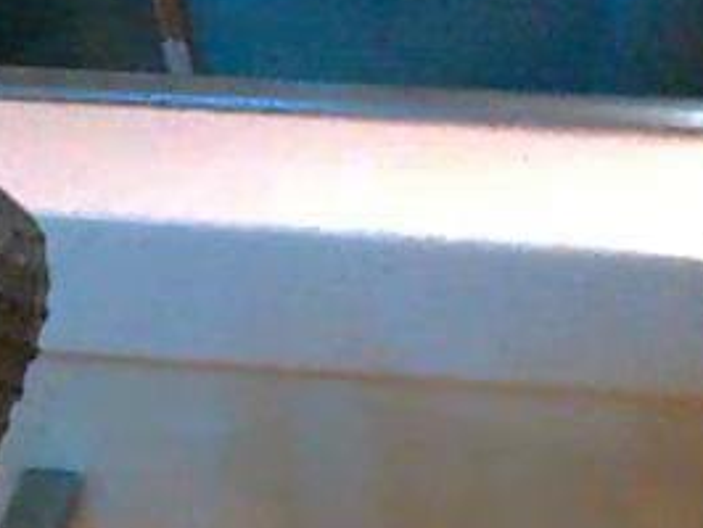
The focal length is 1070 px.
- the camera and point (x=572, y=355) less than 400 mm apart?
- Yep
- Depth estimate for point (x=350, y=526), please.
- 274 mm
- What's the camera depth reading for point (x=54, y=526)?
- 282 mm
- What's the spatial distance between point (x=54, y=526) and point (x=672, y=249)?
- 171 mm
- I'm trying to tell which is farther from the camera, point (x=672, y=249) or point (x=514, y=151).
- Point (x=514, y=151)
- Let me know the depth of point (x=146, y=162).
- 261 mm
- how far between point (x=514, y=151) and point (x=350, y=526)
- 104 mm
